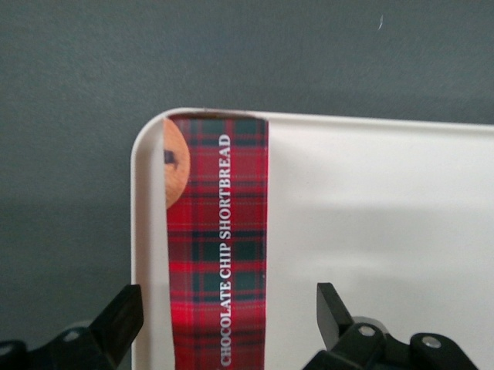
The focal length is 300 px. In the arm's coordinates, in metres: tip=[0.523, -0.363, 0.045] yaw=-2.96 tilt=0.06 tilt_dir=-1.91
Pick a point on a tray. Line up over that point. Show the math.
Tray: at (381, 203)
Going straight down, the gripper lands at: (226, 284)
Gap right in the picture ≈ 0.103 m
Gap up in the picture ≈ 0.036 m
Picture right, in the arm's axes = (cos(yaw), sin(yaw)) = (cos(-2.96), sin(-2.96)) = (-0.984, -0.181)
Picture up, in the arm's axes = (-sin(yaw), cos(yaw)) = (0.181, -0.984)
Move = gap right · picture right + gap up · picture up = 0.103 · (-0.984, -0.181) + 0.036 · (0.181, -0.984) = (-0.095, -0.054) m
Target = tip + move = (0.523, -0.363) + (-0.095, -0.054) = (0.428, -0.417) m
Distance to move = √((-0.095)² + (-0.054)²) = 0.109 m
Lined up before the move (within 0.02 m)? 0.109 ≥ 0.02, so no
